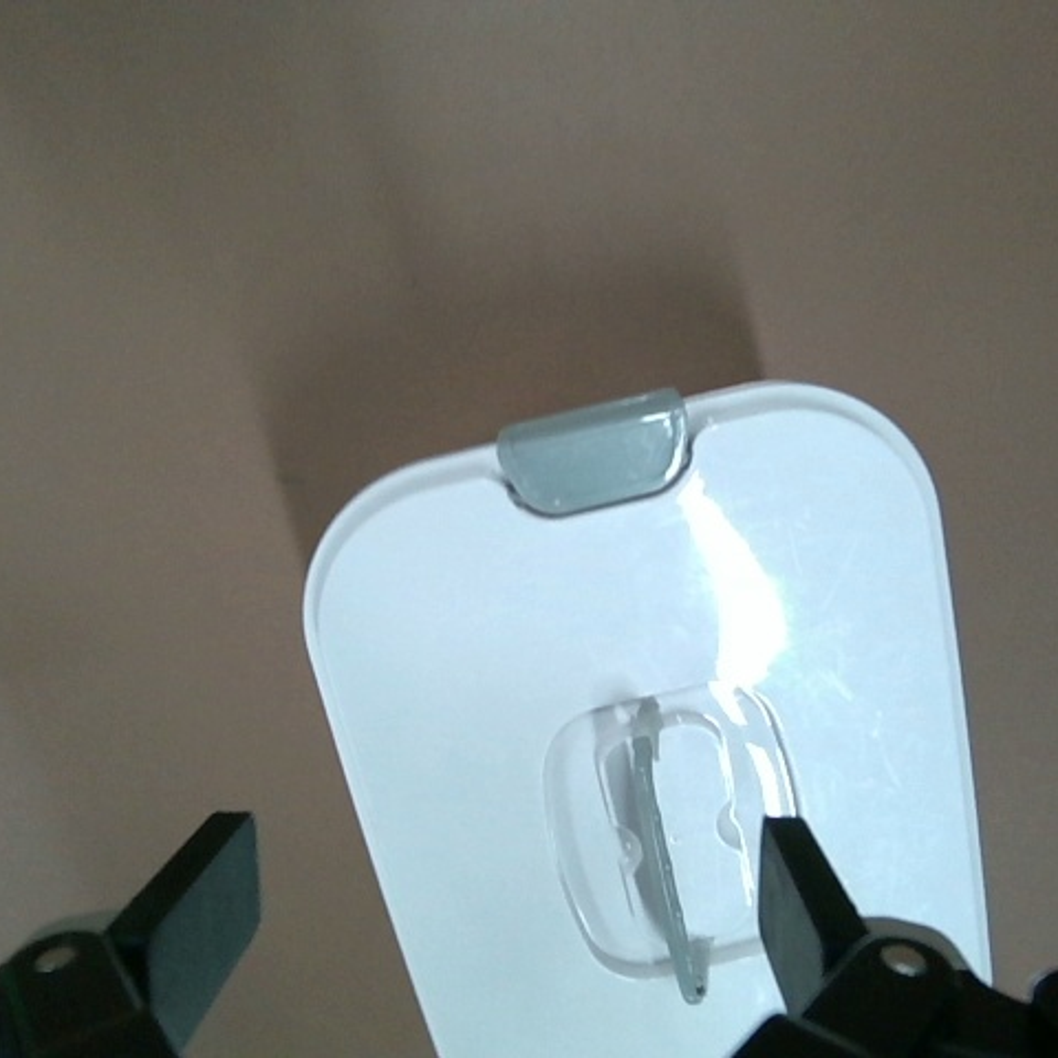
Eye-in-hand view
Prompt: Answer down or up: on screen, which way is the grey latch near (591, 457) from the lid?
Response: Up.

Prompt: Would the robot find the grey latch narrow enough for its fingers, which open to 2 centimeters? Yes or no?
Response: No.

